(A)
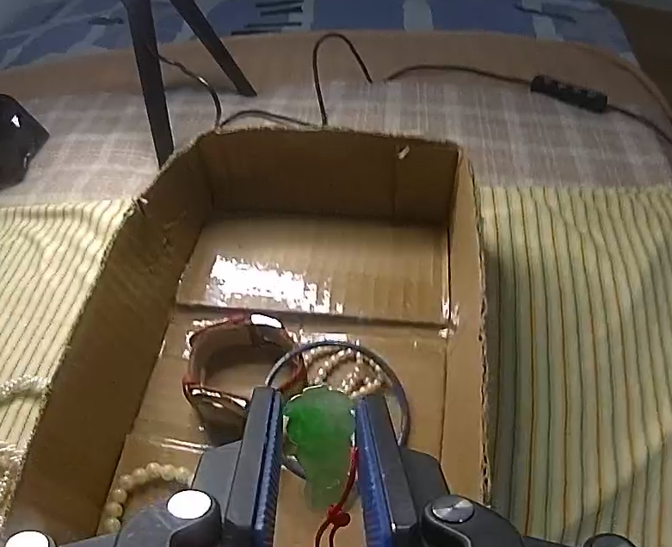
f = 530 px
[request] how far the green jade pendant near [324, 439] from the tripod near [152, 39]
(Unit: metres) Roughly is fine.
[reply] 0.35 meters
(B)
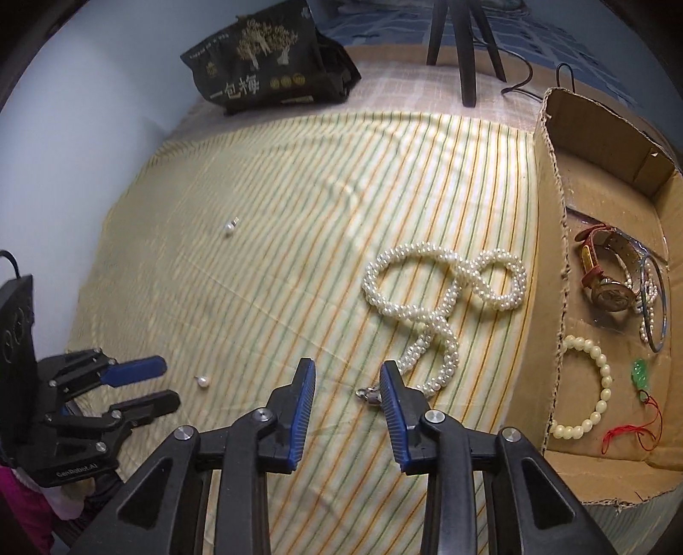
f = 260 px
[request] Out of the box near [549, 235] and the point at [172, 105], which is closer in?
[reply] The box near [549, 235]
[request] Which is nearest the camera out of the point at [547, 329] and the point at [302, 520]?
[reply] The point at [547, 329]
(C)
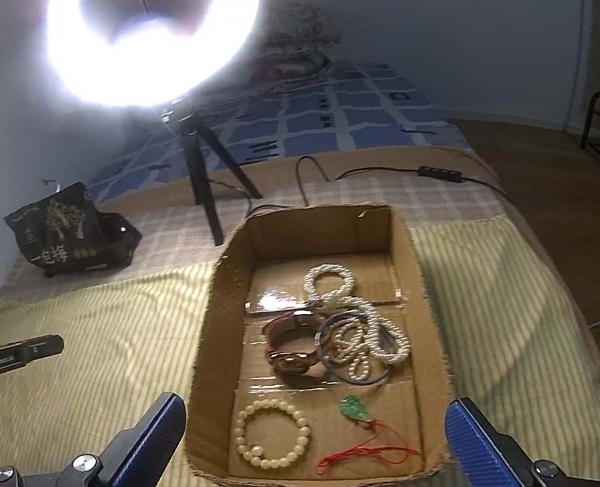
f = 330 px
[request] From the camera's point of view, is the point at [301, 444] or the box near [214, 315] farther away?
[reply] The box near [214, 315]
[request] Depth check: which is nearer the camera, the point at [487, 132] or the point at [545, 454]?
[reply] The point at [545, 454]
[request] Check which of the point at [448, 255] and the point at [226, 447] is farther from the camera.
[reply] The point at [448, 255]
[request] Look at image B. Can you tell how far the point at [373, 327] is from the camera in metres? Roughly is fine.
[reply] 0.15 meters
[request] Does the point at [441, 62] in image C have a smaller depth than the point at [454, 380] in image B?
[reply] No
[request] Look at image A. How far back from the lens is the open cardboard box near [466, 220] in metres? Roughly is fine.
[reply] 0.26 meters
